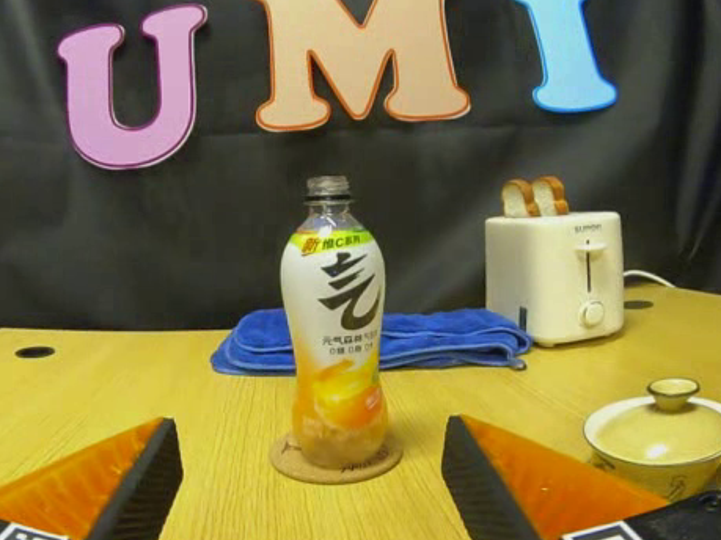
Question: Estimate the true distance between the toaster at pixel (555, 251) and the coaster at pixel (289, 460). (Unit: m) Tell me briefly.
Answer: Close to 0.370 m.

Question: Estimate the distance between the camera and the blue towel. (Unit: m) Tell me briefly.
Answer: 0.498 m or so.

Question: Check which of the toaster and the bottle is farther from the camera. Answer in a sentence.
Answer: I think the toaster.

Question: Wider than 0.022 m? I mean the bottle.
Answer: Yes.

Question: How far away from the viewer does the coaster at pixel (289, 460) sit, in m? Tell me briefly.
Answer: Roughly 0.290 m from the viewpoint.

